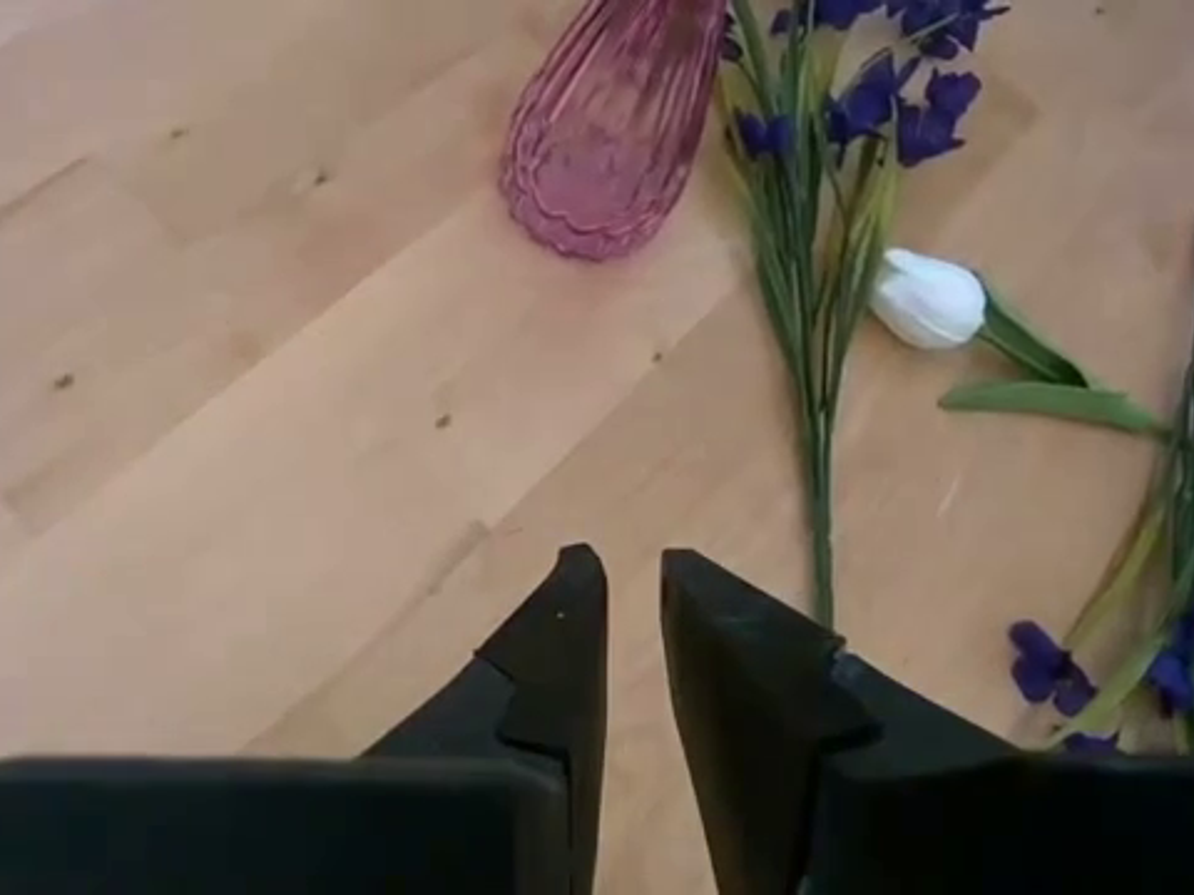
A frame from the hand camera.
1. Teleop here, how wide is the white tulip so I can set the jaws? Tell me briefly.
For the white tulip, the width is 4.5 centimeters.
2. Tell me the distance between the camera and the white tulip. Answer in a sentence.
The distance from the camera to the white tulip is 30.7 centimeters.
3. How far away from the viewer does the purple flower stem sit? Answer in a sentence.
Relative to the camera, the purple flower stem sits at a depth of 29.5 centimeters.
